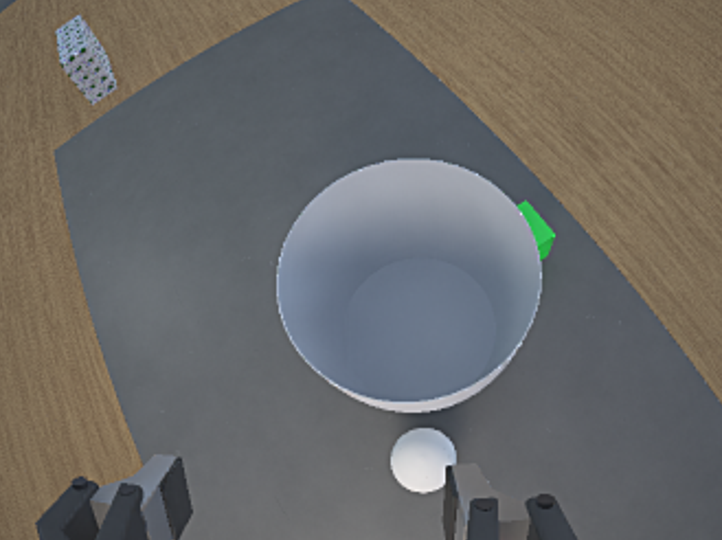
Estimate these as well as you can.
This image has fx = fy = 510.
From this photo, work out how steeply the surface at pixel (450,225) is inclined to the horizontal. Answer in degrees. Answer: 80 degrees
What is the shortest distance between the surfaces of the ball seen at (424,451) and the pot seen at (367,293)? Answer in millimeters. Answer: 18 mm
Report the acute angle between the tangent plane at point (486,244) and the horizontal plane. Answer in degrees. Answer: 80 degrees
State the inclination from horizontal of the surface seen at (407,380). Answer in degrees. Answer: 0 degrees
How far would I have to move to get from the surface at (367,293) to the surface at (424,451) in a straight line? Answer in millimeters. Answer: 211 mm
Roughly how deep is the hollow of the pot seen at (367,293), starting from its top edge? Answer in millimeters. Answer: 166 mm
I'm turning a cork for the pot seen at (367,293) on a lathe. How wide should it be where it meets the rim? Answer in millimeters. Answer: 226 mm
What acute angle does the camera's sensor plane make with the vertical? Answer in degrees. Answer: 64 degrees
